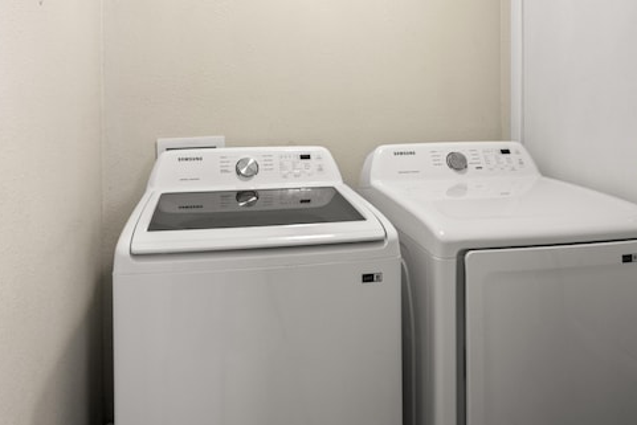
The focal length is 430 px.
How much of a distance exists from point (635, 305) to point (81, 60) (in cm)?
157

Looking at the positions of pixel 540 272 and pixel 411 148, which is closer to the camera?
pixel 540 272

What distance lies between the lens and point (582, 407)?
1.08m

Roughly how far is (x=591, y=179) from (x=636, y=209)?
309 mm

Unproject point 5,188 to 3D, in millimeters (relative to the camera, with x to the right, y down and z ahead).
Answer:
(-534, -40, 706)

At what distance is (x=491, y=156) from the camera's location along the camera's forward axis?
1.61 metres

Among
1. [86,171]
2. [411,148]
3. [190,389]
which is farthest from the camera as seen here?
[411,148]

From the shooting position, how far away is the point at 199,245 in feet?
3.00

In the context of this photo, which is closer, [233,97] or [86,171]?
[86,171]

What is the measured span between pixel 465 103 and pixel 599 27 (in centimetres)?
54

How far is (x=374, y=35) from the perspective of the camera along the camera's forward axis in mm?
1694

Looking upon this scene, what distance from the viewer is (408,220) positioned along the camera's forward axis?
1.15 metres

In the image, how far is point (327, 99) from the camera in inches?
66.3

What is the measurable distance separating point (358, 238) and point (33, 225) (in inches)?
26.5

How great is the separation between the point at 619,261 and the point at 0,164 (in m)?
1.28

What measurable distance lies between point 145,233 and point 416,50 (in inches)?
51.4

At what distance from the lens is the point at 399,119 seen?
5.76ft

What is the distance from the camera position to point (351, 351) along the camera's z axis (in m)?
1.01

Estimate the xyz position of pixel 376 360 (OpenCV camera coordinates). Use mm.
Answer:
(129, 335, 1021)

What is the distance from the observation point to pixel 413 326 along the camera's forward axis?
1.12 m

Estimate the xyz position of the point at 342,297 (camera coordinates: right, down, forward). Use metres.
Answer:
(0.05, 0.19, 0.99)

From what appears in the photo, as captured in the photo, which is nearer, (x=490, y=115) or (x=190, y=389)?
(x=190, y=389)

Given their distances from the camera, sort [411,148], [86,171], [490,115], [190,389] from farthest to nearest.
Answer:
[490,115] > [411,148] > [86,171] > [190,389]
